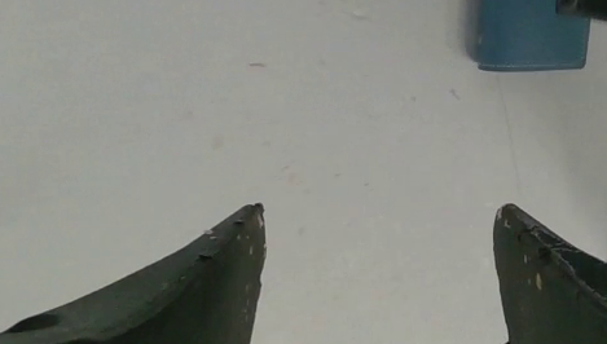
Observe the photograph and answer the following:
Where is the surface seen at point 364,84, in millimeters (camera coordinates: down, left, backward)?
(-43, -31, -273)

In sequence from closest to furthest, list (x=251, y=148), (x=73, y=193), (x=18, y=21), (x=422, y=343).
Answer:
(x=18, y=21), (x=73, y=193), (x=251, y=148), (x=422, y=343)

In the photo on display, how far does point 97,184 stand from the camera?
24.0 centimetres

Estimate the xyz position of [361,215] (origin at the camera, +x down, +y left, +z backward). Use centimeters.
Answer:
(2.3, -3.1, -29.5)

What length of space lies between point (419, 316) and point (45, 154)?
0.22 m

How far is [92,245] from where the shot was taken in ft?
0.81

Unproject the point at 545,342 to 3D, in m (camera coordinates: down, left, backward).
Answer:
(0.031, -0.044, -0.098)

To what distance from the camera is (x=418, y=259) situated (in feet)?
1.04

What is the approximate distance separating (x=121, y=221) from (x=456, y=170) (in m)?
0.18

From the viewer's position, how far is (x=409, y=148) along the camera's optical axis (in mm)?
294

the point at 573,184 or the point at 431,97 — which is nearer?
the point at 431,97

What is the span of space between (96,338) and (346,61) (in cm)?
21.4

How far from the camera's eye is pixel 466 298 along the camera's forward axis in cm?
34.2

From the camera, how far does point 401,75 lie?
27.9 centimetres

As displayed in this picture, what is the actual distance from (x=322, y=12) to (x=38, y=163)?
13.3 cm

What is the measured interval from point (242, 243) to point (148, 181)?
13.0 centimetres

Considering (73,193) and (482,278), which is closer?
(73,193)

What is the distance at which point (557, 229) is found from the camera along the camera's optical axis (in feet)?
1.18

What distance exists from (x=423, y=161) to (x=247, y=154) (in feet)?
0.32

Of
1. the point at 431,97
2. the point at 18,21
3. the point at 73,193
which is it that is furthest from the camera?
the point at 431,97

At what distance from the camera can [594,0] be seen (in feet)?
0.83

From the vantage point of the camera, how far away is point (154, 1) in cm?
22.7

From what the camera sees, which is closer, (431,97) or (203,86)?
(203,86)
